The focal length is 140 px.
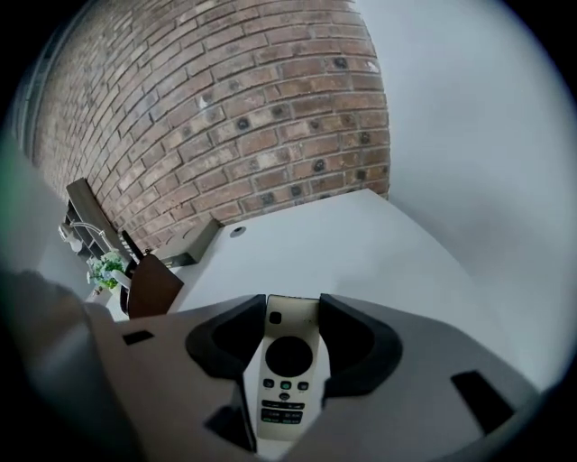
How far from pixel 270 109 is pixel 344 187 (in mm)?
333

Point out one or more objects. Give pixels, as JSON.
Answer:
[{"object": "white remote control", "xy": [288, 370]}]

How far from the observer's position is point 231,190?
1.388ft

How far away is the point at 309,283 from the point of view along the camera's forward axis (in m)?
0.23

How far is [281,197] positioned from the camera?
1.478 ft

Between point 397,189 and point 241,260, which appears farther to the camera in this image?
point 397,189

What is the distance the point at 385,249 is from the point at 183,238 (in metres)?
0.59

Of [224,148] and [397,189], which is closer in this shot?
[224,148]

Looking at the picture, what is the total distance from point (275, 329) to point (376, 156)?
527mm

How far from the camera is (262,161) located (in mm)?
378

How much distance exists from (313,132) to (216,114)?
0.921ft

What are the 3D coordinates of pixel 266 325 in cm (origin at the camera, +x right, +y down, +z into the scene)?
(-2.0, 7.5, 9.4)

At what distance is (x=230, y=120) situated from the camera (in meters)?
0.30

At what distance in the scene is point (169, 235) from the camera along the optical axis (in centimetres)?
50.5

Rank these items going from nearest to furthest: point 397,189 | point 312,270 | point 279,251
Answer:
1. point 312,270
2. point 279,251
3. point 397,189

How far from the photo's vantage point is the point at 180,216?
0.46m

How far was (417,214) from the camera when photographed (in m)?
0.33

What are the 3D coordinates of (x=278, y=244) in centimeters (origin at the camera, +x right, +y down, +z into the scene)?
(-3.2, 3.6, 33.1)
